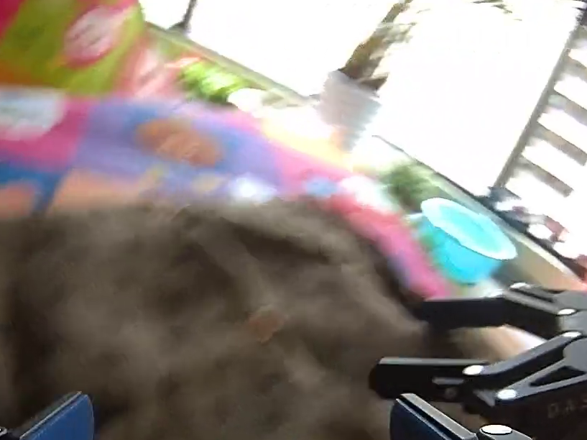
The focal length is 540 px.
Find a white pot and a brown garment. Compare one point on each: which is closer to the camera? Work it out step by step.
White pot: pixel (347, 106), depth ~ 186.7 cm
Brown garment: pixel (223, 339), depth ~ 22.2 cm
Depths: 22.2 < 186.7
Closer to the camera: brown garment
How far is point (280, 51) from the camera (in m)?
2.560
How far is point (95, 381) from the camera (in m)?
0.185
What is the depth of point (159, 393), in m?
0.191
